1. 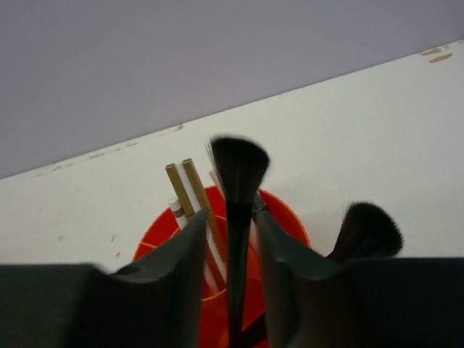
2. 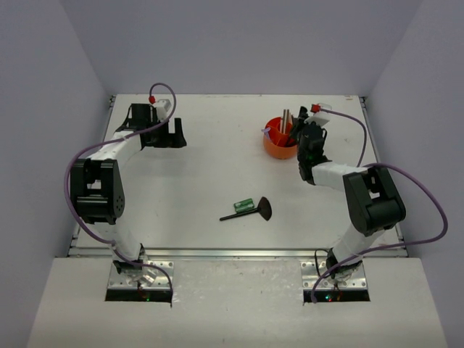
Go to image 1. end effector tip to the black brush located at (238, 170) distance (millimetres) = 35
